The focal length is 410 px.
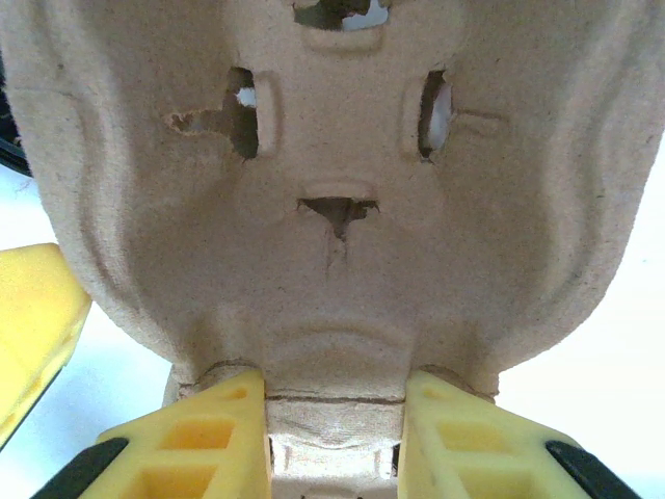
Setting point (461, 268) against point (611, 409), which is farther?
point (611, 409)

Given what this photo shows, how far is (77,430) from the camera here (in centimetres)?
20.5

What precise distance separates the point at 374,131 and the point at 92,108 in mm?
62

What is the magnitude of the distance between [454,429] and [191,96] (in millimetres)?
84

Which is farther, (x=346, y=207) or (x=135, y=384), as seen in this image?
(x=135, y=384)

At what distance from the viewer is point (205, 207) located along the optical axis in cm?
9.7

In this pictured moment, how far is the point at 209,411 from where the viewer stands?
7.3 cm

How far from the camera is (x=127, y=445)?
0.062 m

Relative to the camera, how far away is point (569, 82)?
0.065 metres

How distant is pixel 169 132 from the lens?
83 mm

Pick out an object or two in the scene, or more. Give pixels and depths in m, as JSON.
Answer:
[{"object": "carrier", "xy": [333, 187], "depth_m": 0.107}]

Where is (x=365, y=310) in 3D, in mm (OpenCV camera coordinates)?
(7, 12, 84)

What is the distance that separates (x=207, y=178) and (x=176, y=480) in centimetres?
6.2

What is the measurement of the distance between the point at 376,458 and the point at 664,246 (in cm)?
12.0

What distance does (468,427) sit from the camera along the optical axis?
71 millimetres

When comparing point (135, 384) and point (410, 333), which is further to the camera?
point (135, 384)

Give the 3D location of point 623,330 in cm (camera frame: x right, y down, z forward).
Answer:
(10.6, 2.9, 14.6)

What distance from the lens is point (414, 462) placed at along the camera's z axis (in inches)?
2.62
